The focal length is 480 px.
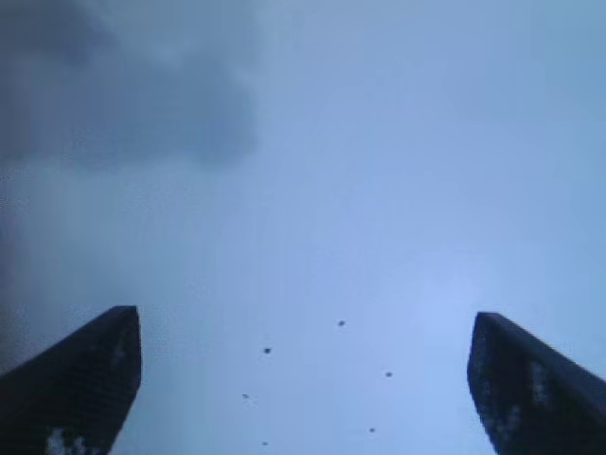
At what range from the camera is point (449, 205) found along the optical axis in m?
0.296

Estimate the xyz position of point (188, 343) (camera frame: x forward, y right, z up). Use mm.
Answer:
(290, -70, -75)

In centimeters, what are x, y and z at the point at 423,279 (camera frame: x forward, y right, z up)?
(29.6, 7.2, -3.8)

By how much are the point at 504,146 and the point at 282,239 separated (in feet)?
0.477

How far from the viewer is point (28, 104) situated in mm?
279

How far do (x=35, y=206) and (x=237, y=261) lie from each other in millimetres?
119

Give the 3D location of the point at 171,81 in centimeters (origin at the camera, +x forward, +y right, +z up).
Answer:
(28.3, -7.8, 7.8)

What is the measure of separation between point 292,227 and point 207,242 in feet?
0.166

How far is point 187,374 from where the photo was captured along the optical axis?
29.1 centimetres

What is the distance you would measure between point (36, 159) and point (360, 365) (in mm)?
225

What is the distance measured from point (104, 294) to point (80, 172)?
72mm

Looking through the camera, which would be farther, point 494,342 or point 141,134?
point 141,134

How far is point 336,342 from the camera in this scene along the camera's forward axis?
29.5 centimetres

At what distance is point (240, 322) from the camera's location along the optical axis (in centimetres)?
29.1

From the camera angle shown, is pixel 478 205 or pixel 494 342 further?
pixel 478 205

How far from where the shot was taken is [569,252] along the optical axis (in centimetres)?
30.1

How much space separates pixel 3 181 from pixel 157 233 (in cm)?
9.1

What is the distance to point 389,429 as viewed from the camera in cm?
30.0

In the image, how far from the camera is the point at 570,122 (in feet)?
0.975

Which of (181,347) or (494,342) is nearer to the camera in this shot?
(494,342)

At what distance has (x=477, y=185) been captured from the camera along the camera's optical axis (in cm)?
29.6
